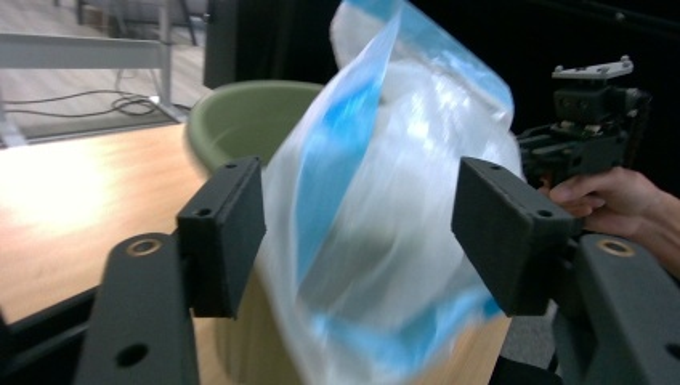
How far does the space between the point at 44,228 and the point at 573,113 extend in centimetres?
53.0

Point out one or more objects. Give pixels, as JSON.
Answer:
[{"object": "bag", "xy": [385, 210]}]

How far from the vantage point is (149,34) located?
2.821 m

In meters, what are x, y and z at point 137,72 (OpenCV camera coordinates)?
(-1.406, -0.830, 2.408)

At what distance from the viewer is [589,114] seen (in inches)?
12.04

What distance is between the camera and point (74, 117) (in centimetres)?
171.8

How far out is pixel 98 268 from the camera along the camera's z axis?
0.326m

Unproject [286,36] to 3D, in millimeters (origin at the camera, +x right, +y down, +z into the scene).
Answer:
(-238, -714, 1586)

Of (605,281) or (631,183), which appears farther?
(631,183)

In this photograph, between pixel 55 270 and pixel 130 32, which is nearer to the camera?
pixel 55 270

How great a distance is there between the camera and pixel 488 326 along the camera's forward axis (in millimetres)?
390

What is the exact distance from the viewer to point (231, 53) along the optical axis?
1.800 metres

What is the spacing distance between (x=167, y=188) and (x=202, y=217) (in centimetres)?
43.0

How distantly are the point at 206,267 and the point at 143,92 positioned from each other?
8.170 ft

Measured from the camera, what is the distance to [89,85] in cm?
206.4

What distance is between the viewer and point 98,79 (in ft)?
7.100

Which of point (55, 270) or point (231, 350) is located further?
point (55, 270)

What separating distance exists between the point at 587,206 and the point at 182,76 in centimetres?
280.7
